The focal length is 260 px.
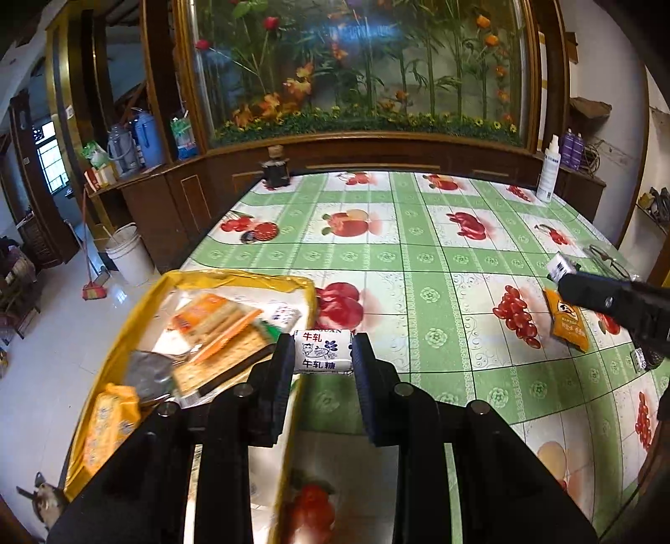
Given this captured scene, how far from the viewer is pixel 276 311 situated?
250 millimetres

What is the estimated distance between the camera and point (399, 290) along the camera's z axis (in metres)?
0.28

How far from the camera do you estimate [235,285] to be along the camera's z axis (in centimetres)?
27.1

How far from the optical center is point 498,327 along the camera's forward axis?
0.22 m

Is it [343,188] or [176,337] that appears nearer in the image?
[176,337]

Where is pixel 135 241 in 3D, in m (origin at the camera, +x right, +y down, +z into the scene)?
(-1.261, -0.222, 1.412)

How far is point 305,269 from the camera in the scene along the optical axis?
1.053 ft

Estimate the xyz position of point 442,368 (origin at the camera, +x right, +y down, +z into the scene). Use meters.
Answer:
(0.106, 0.082, 0.199)

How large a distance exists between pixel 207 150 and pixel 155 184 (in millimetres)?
348

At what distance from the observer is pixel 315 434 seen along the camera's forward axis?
0.17 metres

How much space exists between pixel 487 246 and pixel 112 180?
1908 millimetres

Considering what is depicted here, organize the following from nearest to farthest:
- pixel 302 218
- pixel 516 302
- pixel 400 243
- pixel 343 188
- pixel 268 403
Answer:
pixel 268 403, pixel 516 302, pixel 400 243, pixel 302 218, pixel 343 188

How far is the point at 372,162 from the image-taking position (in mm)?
1130

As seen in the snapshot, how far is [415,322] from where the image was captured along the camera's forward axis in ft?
0.80

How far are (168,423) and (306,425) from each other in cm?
14.2

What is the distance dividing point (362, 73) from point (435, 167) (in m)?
0.57

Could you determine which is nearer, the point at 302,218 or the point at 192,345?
the point at 192,345
